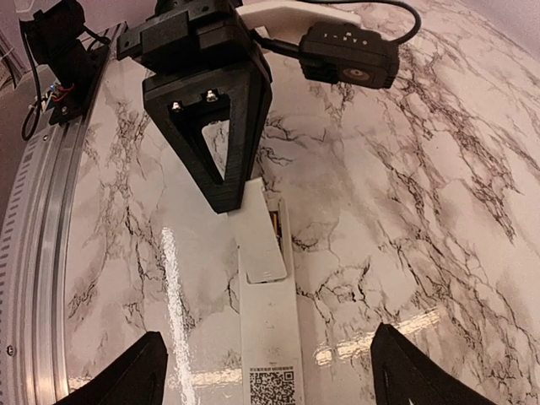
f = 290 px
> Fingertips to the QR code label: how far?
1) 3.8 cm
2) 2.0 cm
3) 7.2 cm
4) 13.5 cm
3
